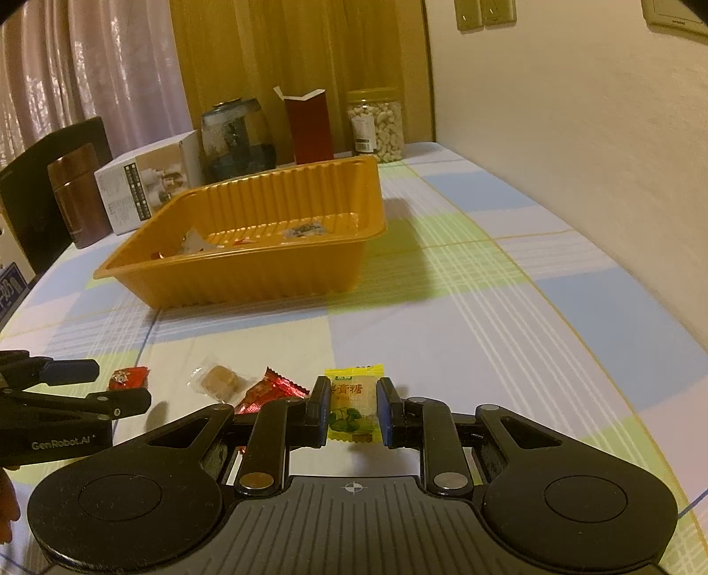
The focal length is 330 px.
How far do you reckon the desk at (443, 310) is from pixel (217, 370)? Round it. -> ~17cm
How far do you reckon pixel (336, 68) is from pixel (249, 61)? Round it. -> ~18cm
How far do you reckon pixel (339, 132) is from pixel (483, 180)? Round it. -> ~33cm
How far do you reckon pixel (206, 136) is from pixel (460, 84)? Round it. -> ~47cm
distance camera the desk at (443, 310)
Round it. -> 25cm, roughly.
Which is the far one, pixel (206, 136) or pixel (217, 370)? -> Probably pixel (206, 136).
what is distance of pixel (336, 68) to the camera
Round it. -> I'd say 54cm.
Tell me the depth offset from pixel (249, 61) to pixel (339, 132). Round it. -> Pixel (339, 132) is farther by 13cm.
